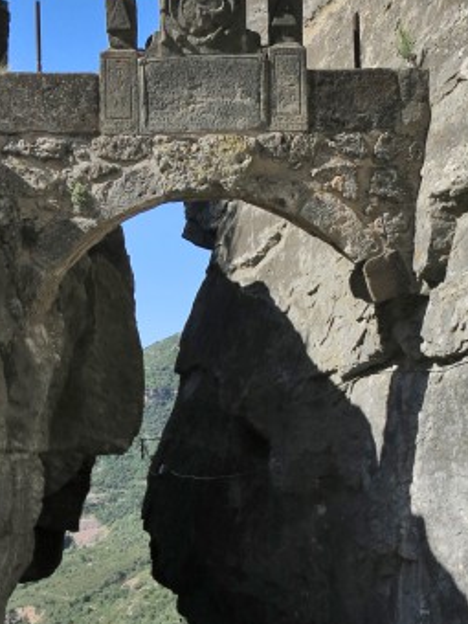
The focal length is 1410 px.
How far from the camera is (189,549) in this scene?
13.0 metres

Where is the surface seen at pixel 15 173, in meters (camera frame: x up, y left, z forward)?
(0.88, 1.40, 9.09)

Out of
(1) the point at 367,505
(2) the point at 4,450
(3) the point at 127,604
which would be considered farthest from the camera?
(3) the point at 127,604

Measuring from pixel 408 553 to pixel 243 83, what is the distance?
10.8 feet

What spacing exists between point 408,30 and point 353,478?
3.16 meters

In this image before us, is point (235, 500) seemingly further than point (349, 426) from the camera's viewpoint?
Yes

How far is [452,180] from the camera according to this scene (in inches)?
356

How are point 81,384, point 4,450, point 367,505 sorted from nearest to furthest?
point 4,450, point 367,505, point 81,384

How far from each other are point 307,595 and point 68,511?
4136mm

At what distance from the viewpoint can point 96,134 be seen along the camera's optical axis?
365 inches

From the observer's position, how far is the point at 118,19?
9.48m

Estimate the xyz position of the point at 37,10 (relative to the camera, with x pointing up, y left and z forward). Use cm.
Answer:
(217, 142, 1035)

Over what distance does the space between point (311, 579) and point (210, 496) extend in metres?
2.30

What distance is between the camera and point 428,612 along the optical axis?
29.0 ft

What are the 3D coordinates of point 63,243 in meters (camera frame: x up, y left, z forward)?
(0.44, 1.09, 9.02)

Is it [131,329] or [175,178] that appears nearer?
[175,178]

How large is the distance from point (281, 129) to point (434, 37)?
3.98 ft

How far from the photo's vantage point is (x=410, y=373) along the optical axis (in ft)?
30.9

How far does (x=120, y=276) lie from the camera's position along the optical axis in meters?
12.2

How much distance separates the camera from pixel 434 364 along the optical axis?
9.13m

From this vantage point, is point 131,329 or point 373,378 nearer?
point 373,378

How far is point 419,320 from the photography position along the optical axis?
936cm

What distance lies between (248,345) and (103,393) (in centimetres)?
139
